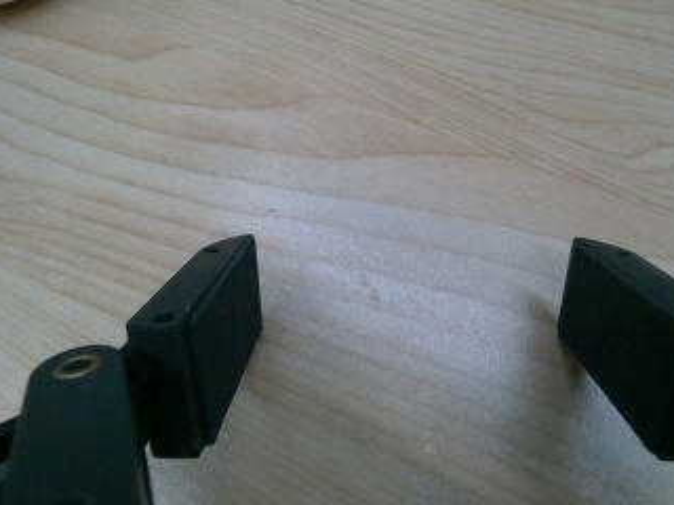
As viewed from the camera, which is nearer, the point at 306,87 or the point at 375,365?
the point at 375,365

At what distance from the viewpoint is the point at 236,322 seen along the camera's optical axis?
0.266 feet

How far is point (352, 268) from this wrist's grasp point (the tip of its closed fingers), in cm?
1.4

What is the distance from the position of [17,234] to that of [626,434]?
0.150 metres

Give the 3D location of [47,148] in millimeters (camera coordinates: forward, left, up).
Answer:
(136, 81, 30)

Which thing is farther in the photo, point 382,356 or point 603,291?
point 382,356

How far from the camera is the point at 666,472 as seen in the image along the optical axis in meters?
0.085

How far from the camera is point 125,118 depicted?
13.9cm

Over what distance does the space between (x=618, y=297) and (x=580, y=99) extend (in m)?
0.086

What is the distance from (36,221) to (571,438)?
13.7cm

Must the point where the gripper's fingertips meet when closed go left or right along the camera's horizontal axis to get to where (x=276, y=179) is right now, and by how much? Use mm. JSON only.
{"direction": "left", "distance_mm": 34}

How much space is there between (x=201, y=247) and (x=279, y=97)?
0.176 ft

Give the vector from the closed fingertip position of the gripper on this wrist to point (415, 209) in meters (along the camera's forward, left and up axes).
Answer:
(0.007, -0.003, 0.018)

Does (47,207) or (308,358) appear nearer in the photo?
(308,358)

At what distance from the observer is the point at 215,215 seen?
0.121 m

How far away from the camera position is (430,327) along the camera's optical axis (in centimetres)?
10.3

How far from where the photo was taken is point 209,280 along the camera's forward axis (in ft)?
0.242

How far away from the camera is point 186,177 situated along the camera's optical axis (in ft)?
0.419

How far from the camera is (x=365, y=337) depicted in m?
0.103

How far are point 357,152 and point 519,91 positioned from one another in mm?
55

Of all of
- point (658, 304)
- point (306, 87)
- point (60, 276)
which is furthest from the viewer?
point (306, 87)

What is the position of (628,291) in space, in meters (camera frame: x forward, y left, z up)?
(0.069, -0.046, -0.006)

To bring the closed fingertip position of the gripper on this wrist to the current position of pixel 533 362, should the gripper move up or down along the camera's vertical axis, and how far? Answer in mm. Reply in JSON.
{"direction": "down", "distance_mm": 18}

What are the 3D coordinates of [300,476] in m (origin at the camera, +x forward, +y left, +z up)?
(0.091, 0.007, -0.044)

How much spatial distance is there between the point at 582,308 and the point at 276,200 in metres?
0.077

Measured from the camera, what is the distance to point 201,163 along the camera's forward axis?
130mm

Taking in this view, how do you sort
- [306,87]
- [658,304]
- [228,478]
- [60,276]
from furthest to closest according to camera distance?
[306,87]
[60,276]
[228,478]
[658,304]
